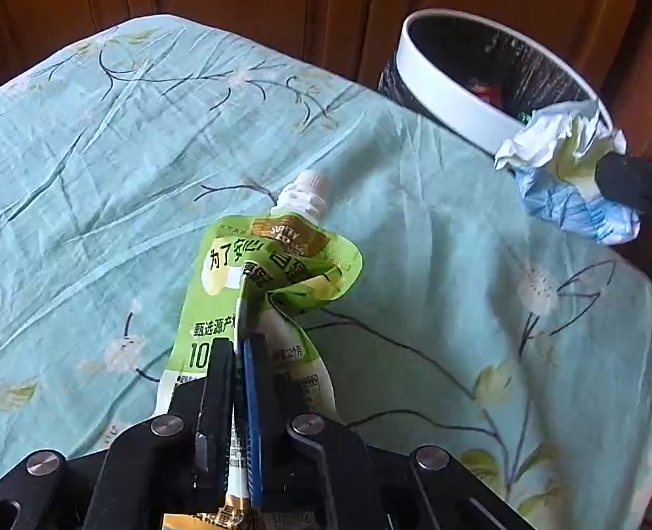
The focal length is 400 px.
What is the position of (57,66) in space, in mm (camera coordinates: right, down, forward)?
(-212, -165, 246)

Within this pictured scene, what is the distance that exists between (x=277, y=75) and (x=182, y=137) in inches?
3.39

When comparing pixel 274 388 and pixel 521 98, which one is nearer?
pixel 274 388

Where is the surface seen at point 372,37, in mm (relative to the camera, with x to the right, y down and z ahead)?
(96, -375, 602)

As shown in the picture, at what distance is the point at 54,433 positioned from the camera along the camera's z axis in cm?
12.0

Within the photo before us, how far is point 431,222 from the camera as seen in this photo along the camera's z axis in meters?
0.205

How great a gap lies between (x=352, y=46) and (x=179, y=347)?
65.1cm

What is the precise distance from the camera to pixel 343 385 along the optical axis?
6.03 inches

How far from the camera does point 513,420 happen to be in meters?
0.144

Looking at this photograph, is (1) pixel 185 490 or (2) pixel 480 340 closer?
(1) pixel 185 490

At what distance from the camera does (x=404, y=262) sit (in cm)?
18.9

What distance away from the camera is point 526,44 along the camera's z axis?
329mm

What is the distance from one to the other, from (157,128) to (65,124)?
69mm

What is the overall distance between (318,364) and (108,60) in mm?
285

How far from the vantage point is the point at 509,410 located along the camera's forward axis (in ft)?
0.478

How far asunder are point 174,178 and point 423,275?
13.4 centimetres

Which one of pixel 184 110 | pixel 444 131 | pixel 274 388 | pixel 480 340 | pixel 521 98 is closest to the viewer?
pixel 274 388

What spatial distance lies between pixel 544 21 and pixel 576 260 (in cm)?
52.5

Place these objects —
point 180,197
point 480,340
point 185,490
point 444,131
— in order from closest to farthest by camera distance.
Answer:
1. point 185,490
2. point 480,340
3. point 180,197
4. point 444,131

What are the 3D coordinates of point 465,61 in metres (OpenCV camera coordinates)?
(0.152, -0.198, 0.356)

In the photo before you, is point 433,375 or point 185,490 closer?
point 185,490

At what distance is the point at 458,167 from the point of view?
233 millimetres

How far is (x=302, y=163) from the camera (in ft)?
0.700
